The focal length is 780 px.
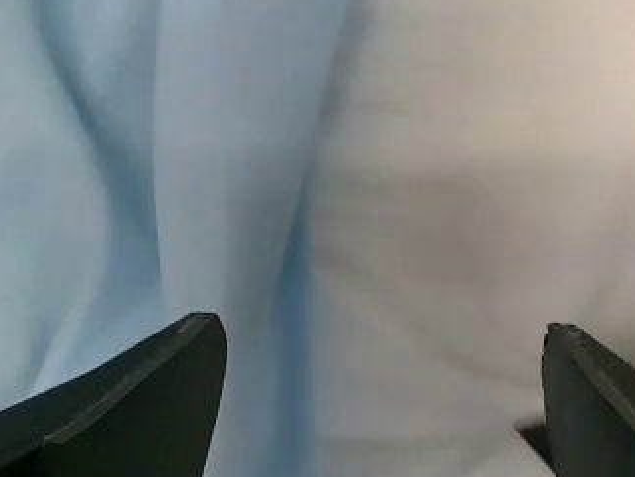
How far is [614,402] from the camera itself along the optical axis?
96 millimetres

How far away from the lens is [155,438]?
11.6 cm

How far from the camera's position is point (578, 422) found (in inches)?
4.47

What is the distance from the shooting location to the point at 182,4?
0.629 feet

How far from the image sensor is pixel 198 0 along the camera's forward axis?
0.628ft
